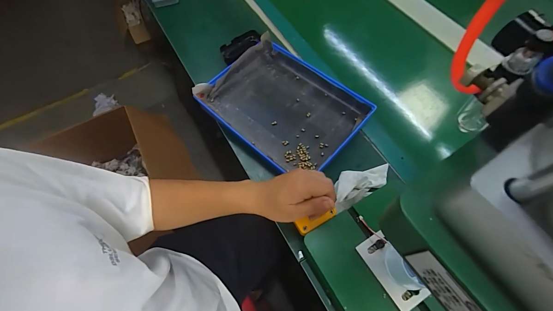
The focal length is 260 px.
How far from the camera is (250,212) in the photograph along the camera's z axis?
0.392m

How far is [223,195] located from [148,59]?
1684mm

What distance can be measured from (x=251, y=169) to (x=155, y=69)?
1.513m

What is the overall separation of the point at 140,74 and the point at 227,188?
1683 millimetres

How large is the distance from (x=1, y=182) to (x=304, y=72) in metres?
0.540

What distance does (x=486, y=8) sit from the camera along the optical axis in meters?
0.158

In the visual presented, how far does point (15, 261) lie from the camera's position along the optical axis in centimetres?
19.1

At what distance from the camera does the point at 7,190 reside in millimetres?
215

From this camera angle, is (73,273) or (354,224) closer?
(73,273)

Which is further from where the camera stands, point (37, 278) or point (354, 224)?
point (354, 224)

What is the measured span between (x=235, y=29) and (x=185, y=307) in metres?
0.685

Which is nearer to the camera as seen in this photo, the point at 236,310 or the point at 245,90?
the point at 236,310

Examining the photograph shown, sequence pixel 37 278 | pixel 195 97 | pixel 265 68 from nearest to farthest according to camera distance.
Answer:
pixel 37 278
pixel 195 97
pixel 265 68

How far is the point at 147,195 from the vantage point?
1.335 feet

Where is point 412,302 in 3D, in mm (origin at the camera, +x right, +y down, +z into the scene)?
(181, 195, 350)

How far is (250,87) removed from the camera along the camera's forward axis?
618 millimetres

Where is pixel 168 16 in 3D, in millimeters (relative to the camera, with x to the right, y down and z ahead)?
(-315, -405, 768)

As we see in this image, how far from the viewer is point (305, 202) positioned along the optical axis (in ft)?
1.152

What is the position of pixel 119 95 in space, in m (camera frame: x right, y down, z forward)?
(-1.019, -0.388, 1.705)

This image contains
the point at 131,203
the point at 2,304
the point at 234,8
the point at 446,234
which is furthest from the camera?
the point at 234,8

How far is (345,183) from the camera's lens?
1.575 ft

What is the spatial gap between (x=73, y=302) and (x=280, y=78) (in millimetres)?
538

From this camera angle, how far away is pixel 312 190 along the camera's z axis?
348mm
